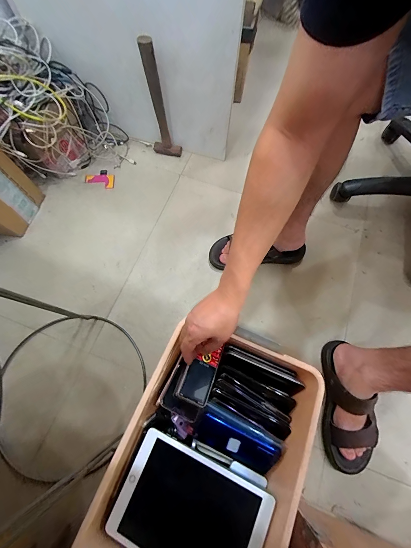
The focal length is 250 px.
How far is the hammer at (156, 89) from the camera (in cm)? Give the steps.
Edge pixels: (137, 37), (171, 156)
Physical size across the view ~ 34.6 cm
Size in pixels = sqrt((171 - 137)**2 + (156 - 37)**2) = 124 px
Distance from the camera = focal length * physical size / size in pixels = 250 * 34.6 / 124 = 69.8 cm
